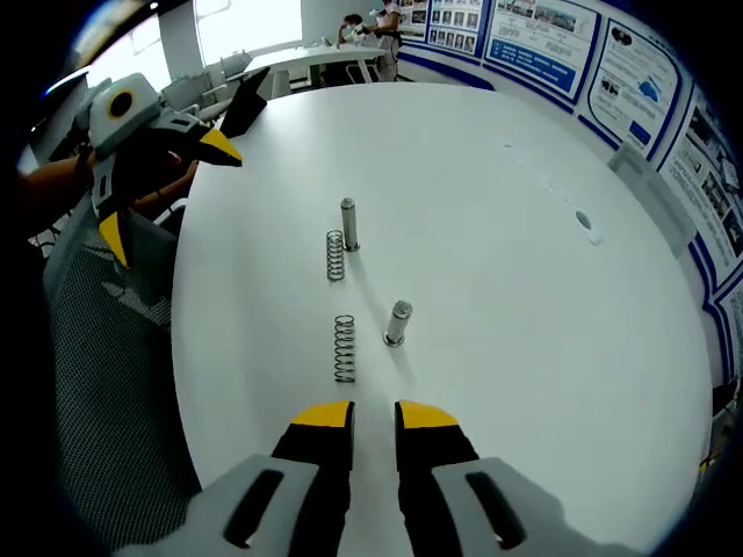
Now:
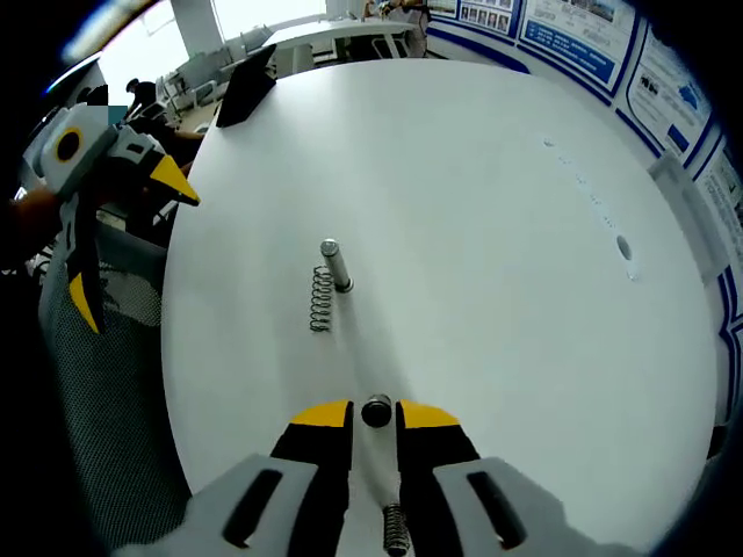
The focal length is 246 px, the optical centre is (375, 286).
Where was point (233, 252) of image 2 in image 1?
[246, 234]
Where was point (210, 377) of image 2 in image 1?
[225, 342]
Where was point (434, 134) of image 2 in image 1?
[410, 142]
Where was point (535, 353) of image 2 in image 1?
[517, 294]
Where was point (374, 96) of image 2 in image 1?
[356, 115]
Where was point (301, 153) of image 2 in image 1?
[299, 159]
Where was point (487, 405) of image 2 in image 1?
[485, 336]
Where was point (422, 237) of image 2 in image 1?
[409, 214]
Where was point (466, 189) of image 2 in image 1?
[440, 180]
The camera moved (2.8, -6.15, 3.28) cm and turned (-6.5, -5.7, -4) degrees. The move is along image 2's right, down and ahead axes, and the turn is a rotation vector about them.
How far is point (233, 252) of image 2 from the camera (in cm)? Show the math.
Same point in image 1: (246, 234)
Lens distortion: too large to triangulate
Depth by eye ≈ 21.6 cm
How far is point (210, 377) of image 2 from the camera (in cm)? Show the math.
Same point in image 1: (225, 342)
Lens distortion: too large to triangulate
Depth by eye ≈ 16.9 cm
